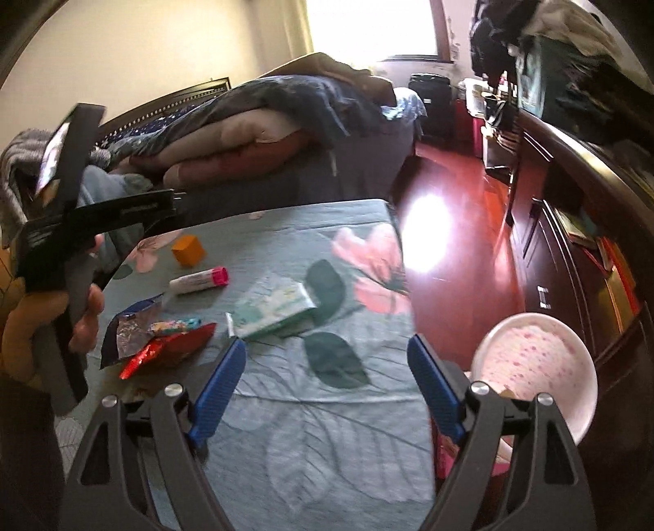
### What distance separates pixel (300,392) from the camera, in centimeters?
Close to 19.2 cm.

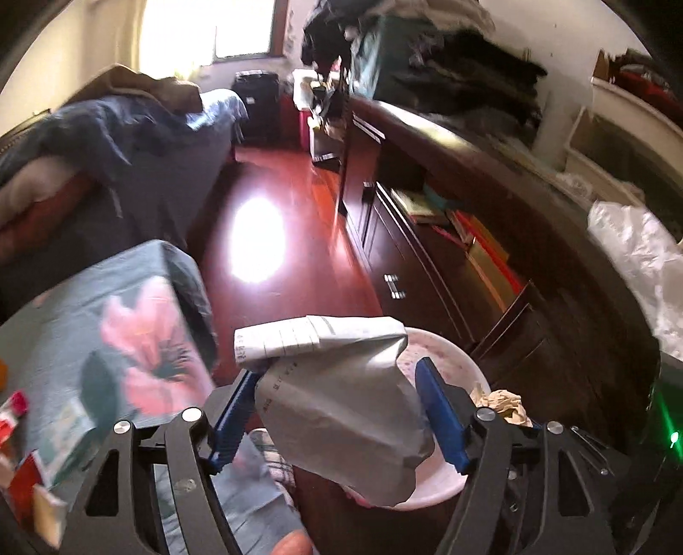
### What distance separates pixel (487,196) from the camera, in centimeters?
Close to 32.6 cm.

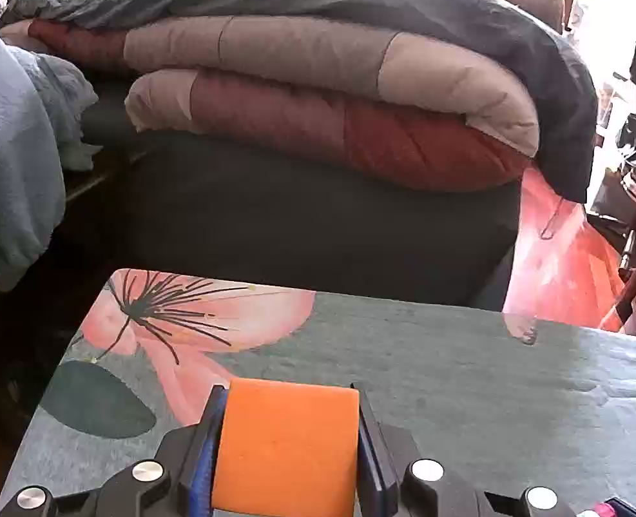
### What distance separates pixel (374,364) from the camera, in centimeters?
Close to 24.7 cm.

